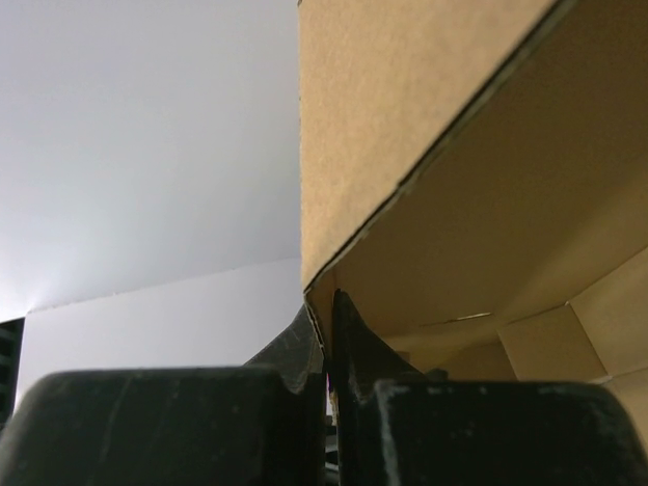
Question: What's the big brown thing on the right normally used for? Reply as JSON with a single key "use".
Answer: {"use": "storing or shipping items"}

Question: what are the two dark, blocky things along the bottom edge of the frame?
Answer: gripper fingers

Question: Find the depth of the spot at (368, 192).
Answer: 72 millimeters

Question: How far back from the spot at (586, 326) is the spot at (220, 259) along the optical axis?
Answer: 691 millimeters

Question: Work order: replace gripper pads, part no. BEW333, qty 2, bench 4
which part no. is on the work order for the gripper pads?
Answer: BEW333

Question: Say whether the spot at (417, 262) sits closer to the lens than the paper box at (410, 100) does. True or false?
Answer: false

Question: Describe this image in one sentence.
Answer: A close-up wrist-camera view of a dark two-finger gripper at the edge of an open cardboard box, with a plain white and grey background on the left.

